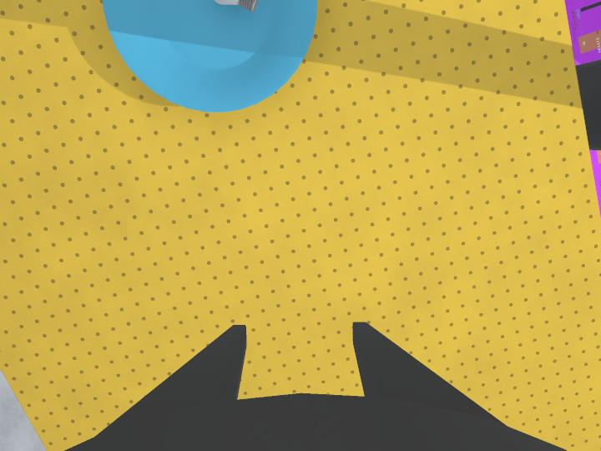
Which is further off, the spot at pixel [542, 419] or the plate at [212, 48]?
The spot at pixel [542, 419].
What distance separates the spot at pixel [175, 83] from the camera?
30.4 centimeters.
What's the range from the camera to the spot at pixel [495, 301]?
37.4 centimeters.
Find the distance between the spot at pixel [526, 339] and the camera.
38.4 centimeters.
